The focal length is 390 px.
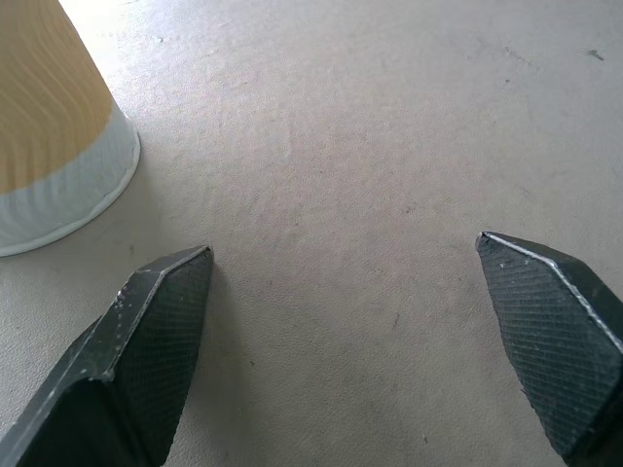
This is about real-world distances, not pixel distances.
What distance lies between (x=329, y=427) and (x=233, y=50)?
15.9cm

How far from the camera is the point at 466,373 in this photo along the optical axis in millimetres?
90

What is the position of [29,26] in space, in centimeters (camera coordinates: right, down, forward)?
(-6.4, -4.8, 8.7)

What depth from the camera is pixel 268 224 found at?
0.378 ft

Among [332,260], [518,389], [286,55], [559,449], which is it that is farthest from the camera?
[286,55]

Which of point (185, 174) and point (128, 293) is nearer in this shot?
point (128, 293)

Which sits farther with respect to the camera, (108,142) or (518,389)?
(108,142)

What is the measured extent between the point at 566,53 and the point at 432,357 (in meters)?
0.16

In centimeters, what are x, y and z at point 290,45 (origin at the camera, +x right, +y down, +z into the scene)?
(-1.0, -8.7, 17.6)

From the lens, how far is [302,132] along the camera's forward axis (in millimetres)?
140

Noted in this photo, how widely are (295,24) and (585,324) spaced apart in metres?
0.18

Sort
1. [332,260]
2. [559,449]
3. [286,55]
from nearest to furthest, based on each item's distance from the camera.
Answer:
[559,449] → [332,260] → [286,55]

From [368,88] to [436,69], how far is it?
1.34 inches

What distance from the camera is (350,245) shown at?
4.37 inches

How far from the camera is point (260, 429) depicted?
8.3cm

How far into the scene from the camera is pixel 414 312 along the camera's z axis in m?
0.10

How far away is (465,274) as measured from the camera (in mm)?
106

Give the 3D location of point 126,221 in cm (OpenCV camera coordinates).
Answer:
(-5.6, -0.4, 11.6)

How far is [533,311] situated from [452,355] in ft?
0.08

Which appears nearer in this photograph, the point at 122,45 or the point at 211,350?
the point at 211,350

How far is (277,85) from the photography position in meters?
0.16

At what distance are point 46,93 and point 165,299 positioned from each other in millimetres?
65

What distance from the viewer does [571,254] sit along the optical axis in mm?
109
